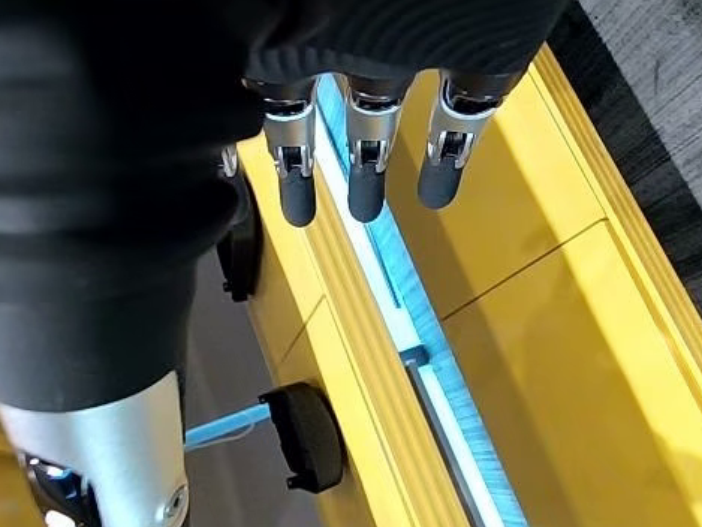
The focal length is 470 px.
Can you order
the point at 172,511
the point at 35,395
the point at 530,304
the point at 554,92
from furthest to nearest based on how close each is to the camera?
the point at 530,304
the point at 554,92
the point at 172,511
the point at 35,395

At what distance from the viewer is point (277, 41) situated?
0.212 ft

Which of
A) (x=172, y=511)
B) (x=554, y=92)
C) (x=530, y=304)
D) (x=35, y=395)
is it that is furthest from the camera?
(x=530, y=304)

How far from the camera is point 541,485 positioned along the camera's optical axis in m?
0.72

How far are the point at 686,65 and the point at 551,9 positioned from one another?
65.5 centimetres

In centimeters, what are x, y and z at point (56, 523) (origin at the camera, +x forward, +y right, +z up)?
(7.2, -4.8, -4.2)

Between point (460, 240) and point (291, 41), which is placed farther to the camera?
point (460, 240)

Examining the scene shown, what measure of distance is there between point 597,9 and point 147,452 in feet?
2.59

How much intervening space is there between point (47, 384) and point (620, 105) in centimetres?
77.0

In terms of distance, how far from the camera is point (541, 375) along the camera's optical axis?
2.092ft

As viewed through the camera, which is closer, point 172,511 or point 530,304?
point 172,511

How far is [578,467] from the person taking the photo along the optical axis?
626 mm

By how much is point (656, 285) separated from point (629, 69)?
33.3 cm

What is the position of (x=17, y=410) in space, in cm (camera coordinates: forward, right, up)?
(6.1, -4.5, -2.0)

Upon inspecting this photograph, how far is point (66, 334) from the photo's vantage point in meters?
0.06

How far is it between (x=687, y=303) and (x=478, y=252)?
10.04 inches

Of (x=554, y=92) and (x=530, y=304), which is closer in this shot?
(x=554, y=92)

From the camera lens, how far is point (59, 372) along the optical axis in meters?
0.06

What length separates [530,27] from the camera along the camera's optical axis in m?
0.08

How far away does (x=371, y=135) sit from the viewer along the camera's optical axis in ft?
0.53

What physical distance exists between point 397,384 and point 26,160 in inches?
11.18

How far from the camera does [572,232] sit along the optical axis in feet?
1.74

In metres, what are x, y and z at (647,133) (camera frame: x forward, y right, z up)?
(0.651, 0.384, 0.166)
